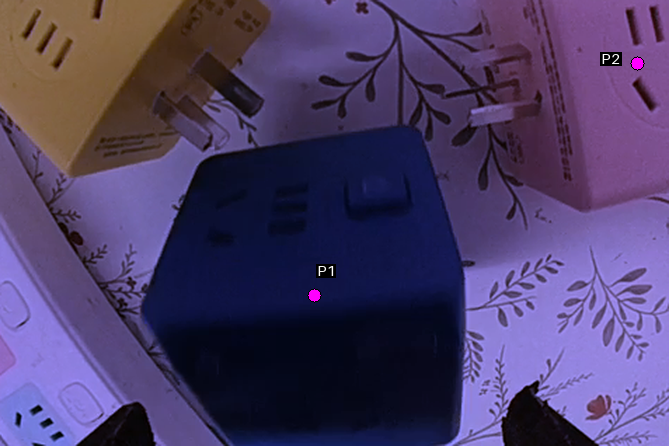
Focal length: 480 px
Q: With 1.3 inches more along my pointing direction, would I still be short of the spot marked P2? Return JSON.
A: {"answer": false}
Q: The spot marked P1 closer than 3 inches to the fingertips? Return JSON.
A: {"answer": true}
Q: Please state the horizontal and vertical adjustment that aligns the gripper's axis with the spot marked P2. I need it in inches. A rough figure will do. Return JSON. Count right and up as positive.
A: {"right_in": 2, "up_in": 3}
